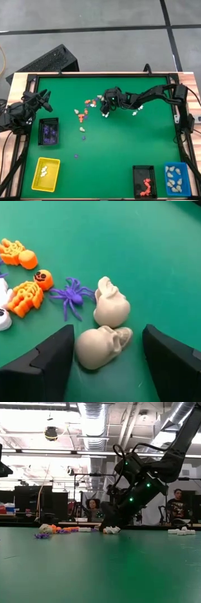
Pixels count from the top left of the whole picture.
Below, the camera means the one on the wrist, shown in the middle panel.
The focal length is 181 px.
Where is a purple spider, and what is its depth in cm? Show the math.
Position in the image: (72, 296)
Endpoints: (63, 307), (89, 288)
Size in pixels = √((89 − 63)² + (307 − 288)²) = 32 px
Real size ≈ 2.2 cm
Distance from the camera = focal length × real size ÷ size in pixels = 181 × 2.2 ÷ 32 = 12.4 cm
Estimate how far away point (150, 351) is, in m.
0.092
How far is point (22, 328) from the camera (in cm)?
11.1
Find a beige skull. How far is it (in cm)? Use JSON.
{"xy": [100, 344], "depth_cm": 9.0}
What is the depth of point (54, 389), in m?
0.074
